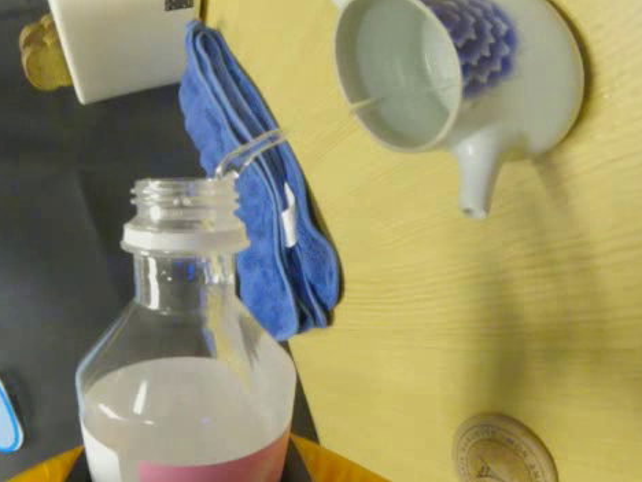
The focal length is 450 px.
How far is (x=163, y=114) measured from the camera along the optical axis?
55.1cm

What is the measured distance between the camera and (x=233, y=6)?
0.40 meters

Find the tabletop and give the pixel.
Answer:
(639, 279)

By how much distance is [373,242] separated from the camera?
14.11 inches

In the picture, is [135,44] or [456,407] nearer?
[456,407]

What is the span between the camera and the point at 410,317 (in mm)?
342

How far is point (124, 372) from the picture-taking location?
89 millimetres

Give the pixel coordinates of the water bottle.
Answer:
[187, 416]

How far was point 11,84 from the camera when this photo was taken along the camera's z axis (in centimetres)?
47.5

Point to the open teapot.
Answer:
(454,65)

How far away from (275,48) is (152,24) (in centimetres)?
17.4

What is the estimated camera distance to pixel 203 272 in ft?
0.32

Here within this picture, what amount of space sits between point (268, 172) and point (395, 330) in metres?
0.20

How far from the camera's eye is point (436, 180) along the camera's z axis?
0.27 m

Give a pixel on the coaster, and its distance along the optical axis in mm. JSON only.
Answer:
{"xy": [504, 464], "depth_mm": 264}

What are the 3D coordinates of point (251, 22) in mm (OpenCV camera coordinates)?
(-51, -245, 385)

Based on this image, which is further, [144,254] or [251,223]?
[251,223]

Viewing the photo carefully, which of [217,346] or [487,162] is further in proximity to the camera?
[487,162]

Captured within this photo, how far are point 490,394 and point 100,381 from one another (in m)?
0.27

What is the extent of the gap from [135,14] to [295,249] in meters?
0.34

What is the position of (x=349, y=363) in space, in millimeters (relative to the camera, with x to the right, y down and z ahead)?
(36, 146, 459)
